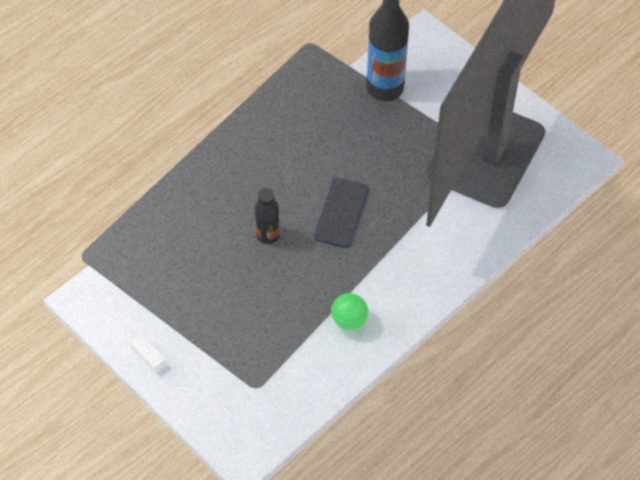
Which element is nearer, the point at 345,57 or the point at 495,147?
the point at 495,147

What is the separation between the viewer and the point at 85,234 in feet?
11.878

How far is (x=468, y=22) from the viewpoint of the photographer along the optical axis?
398.3cm

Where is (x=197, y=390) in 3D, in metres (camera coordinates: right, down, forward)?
(-0.213, 0.262, 2.635)

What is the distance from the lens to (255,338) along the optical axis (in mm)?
2688

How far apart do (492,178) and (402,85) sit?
0.875ft

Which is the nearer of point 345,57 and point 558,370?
point 558,370

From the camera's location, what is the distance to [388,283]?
2.754 meters

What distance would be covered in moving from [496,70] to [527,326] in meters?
0.995

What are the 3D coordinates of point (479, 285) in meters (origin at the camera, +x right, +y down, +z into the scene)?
(0.290, 0.083, 2.752)

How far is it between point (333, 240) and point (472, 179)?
0.974ft

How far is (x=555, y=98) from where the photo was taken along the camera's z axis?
3849 mm

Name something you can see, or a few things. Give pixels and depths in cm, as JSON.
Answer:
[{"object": "bottle", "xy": [267, 217], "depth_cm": 271.8}, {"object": "monitor", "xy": [492, 107], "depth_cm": 274.2}]

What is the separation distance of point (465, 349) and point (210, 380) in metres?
0.967

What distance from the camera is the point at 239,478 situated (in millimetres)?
2547

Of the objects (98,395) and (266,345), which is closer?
(266,345)

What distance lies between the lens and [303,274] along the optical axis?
276.0cm

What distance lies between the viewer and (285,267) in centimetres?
276.7
